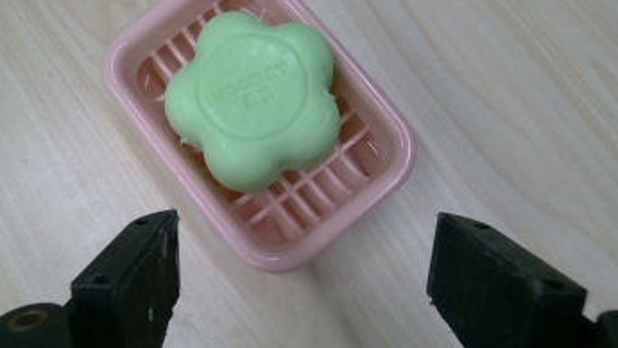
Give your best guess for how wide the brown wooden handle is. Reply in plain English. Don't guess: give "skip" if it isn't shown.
skip
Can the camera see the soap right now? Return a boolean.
true
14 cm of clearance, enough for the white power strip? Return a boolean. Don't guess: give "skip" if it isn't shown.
skip
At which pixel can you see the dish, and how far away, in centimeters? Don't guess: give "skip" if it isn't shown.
column 309, row 241, 14.9 cm
